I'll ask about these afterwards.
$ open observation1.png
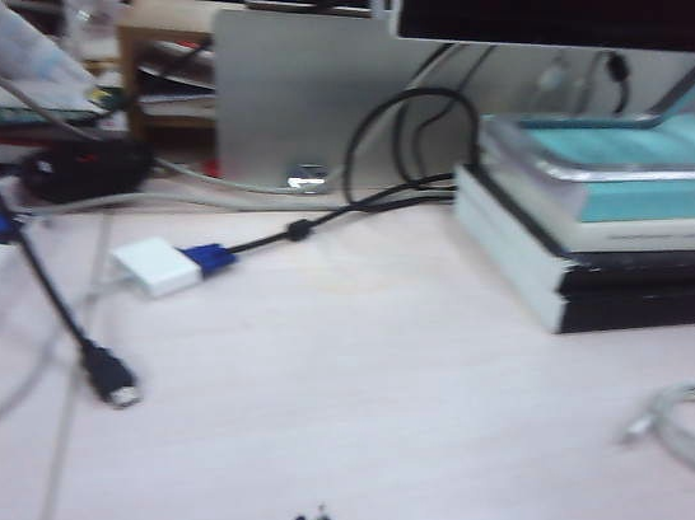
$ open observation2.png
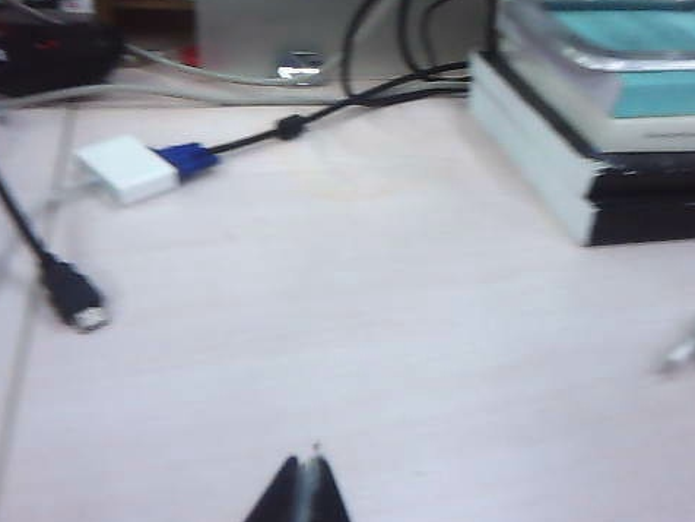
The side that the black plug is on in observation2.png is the left.
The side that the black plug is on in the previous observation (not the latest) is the left.
